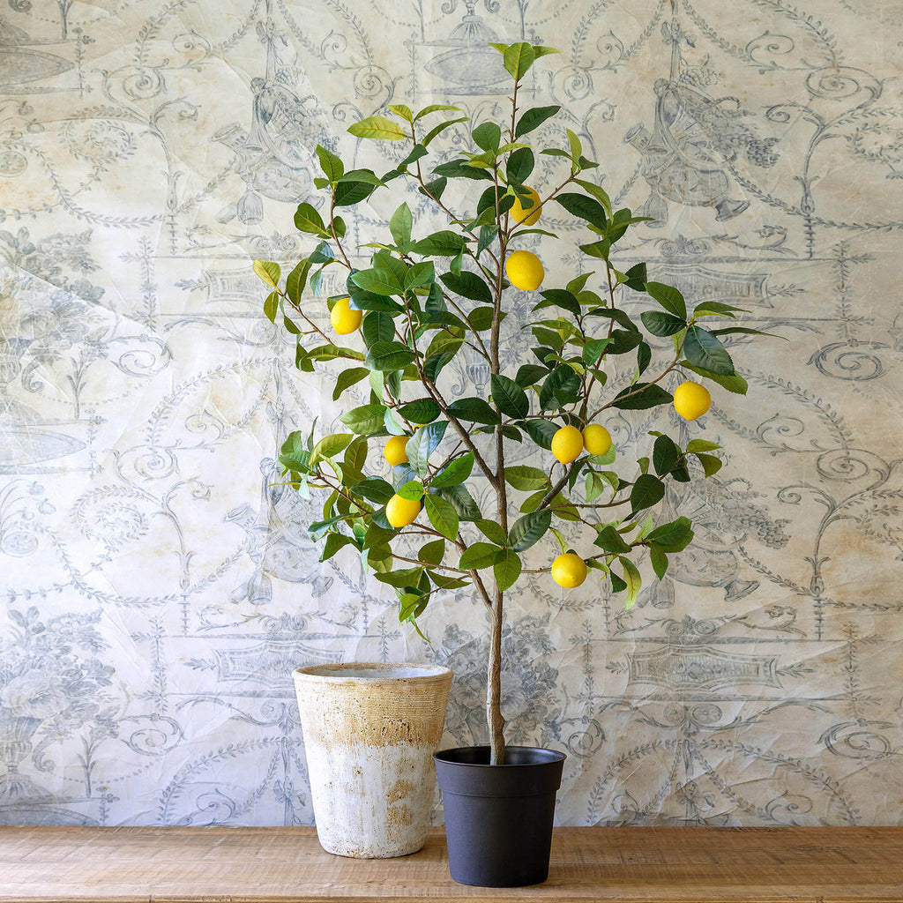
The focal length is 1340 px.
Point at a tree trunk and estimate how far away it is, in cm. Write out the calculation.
Position in the image: (495, 688)
Edge pixels: (495, 764), (496, 587)
Apparent size = √((496 - 495)² + (764 - 587)²) = 177 px
Real size ≈ 22.9 cm
Depth = focal length · real size / apparent size = 1340 · 22.9 / 177 = 173.4 cm
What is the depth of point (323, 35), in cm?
205.2
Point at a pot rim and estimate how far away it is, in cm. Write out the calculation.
Position in the image: (376, 676)
Edge pixels: (292, 673), (451, 673)
Apparent size = 451 - 292 = 159 px
Real size ≈ 22.4 cm
Depth = focal length · real size / apparent size = 1340 · 22.4 / 159 = 188.8 cm
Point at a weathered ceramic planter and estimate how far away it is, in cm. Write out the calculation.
Position in the image: (372, 752)
Edge pixels: (370, 857), (372, 664)
Apparent size = √((372 - 370)² + (857 - 664)²) = 193 px
Real size ≈ 25.8 cm
Depth = focal length · real size / apparent size = 1340 · 25.8 / 193 = 179.1 cm
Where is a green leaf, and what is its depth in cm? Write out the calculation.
Position in the image: (641, 398)
Edge pixels: (611, 403), (673, 396)
Apparent size = √((673 - 611)² + (403 - 396)²) = 62 px
Real size ≈ 7.9 cm
Depth = focal length · real size / apparent size = 1340 · 7.9 / 62 = 170.7 cm
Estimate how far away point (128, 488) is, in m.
2.008
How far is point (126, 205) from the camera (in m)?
2.041
